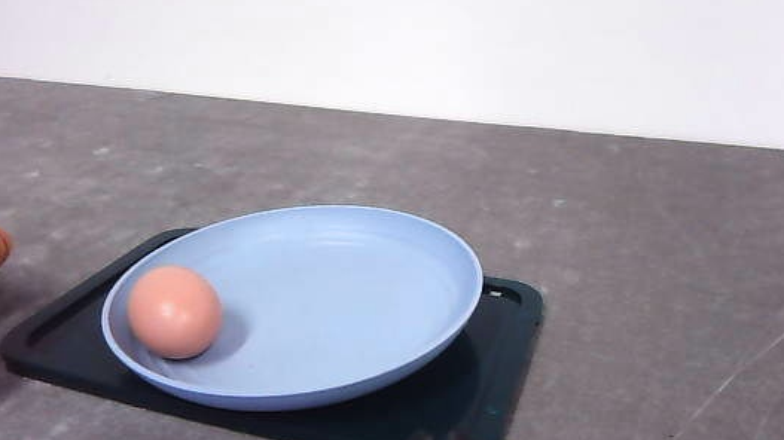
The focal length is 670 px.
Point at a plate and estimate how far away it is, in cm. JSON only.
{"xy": [342, 298], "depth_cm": 39.4}
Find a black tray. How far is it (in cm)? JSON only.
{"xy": [464, 391], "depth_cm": 33.2}
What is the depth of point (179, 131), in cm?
67.8
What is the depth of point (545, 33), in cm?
66.6
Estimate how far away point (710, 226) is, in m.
0.512
